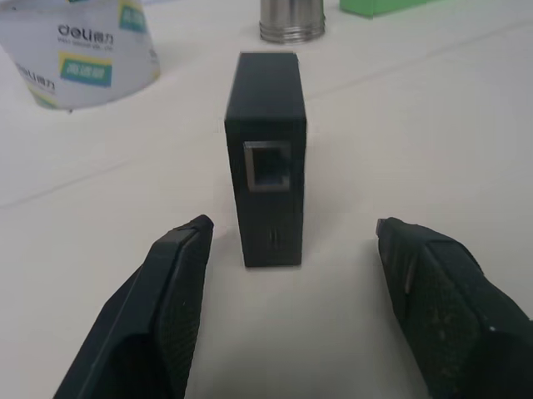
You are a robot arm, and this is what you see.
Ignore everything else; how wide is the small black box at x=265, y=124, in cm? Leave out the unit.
1.8

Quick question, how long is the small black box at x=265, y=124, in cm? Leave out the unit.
7.0

